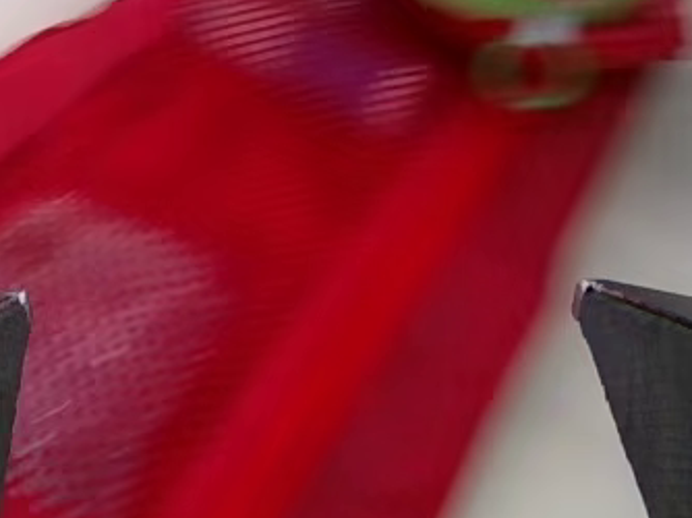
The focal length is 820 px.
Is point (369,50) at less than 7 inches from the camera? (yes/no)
No.

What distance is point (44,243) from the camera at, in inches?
It's roughly 8.0 inches from the lens.

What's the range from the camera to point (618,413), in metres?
I'd estimate 0.101 metres.

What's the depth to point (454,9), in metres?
Looks like 0.258 metres.

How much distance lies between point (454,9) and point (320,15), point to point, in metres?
Roughly 0.046 metres.

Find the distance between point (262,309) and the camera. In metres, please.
That's 0.206 metres.

